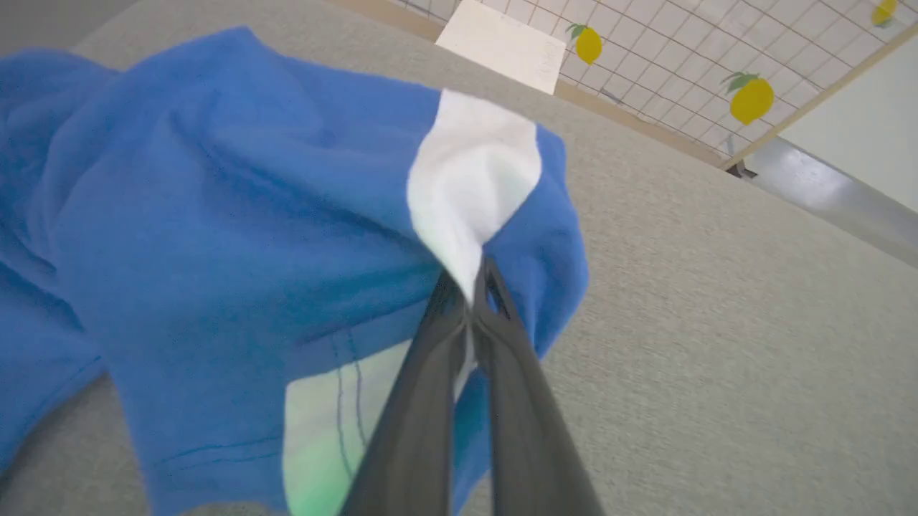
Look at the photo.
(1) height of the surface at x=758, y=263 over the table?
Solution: ~0 mm.
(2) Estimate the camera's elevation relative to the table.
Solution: ~150 mm.
